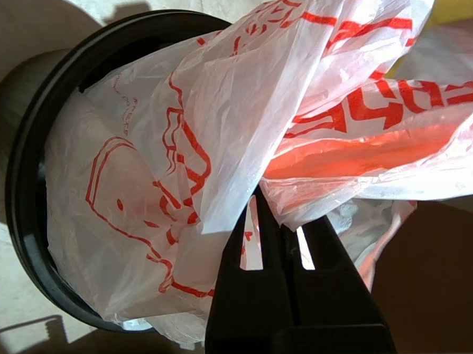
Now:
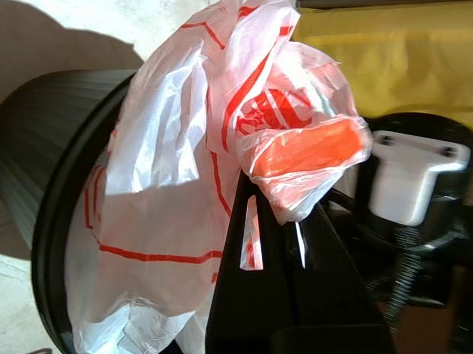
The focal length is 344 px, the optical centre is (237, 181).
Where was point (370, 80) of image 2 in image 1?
hidden
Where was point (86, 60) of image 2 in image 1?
[79, 40]
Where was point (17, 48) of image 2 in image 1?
[12, 30]
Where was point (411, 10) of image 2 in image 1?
out of view
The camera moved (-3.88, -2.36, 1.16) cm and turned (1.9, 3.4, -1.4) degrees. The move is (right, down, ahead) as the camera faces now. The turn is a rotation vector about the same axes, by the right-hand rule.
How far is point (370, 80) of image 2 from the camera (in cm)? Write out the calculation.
Match in image 1: hidden, so can't triangulate
Depth by eye ≈ 55.7 cm
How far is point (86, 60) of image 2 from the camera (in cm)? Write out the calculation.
Match in image 1: (79, 40)
Lens distortion: small
Without the rotation = (79, 40) rotated by (-1.9, -3.4, 1.4) degrees = (59, 45)
Shift in x = 59 − 86 = -27 px
Pixels from centre = 59 − 237 = -178 px
Depth = (focal length × move right − pixels from centre × move ahead) ÷ shift = (344 × (-3.88) − (-178) × 1.16) ÷ (-27) = (-1334.72 − (-206.48)) ÷ (-27) = -1128.24 ÷ (-27) = 41.8 cm
